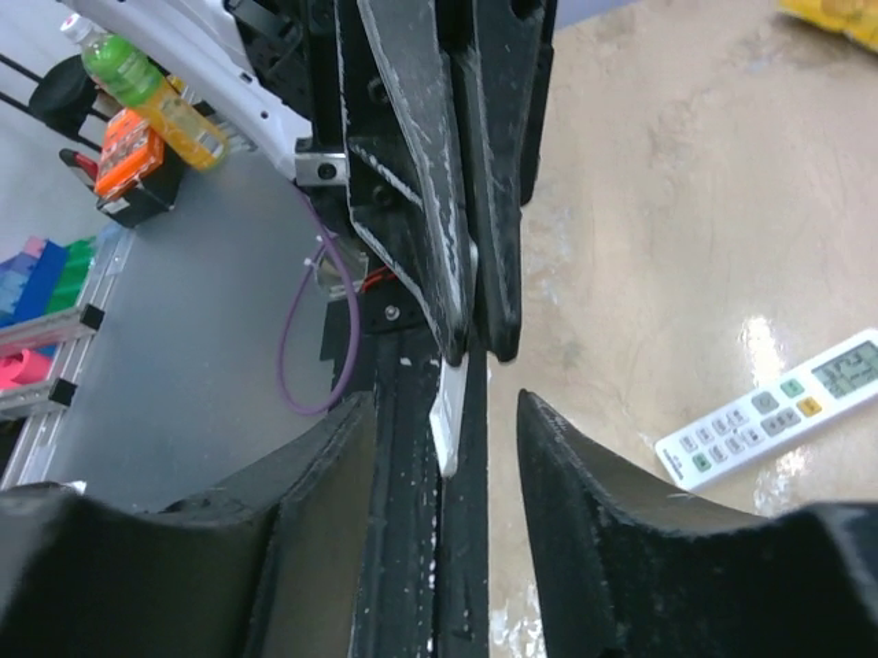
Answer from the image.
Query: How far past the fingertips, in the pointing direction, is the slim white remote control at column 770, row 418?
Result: around 86 millimetres
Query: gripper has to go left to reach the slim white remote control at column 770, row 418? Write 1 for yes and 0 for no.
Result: 0
